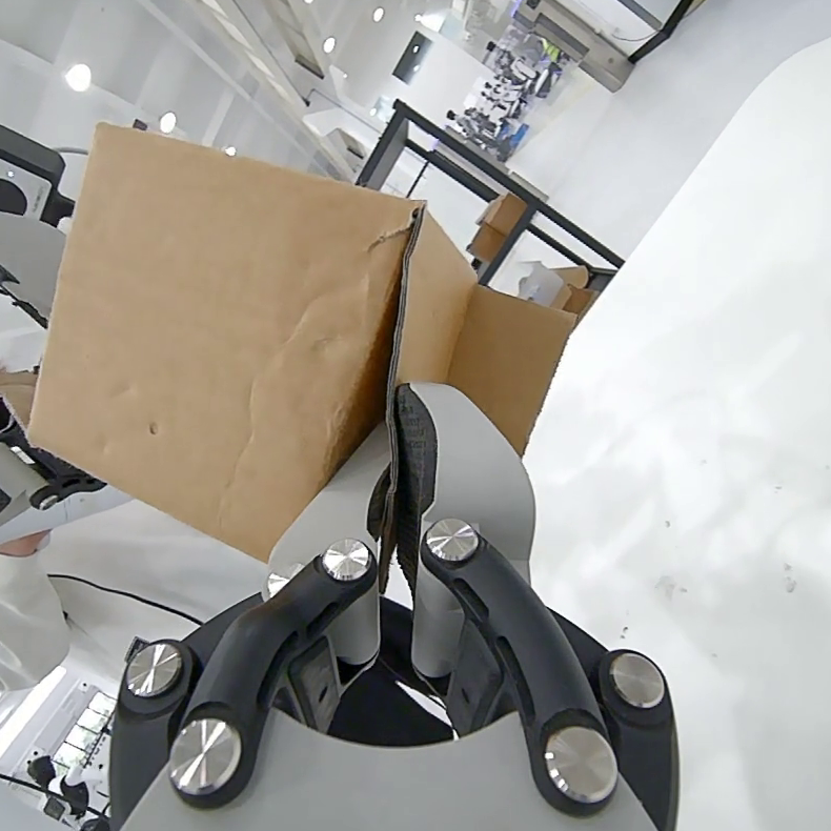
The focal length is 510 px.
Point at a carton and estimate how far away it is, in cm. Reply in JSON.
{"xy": [240, 313], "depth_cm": 11.2}
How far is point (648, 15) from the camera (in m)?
3.32
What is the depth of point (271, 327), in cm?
11.1
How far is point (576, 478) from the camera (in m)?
0.41
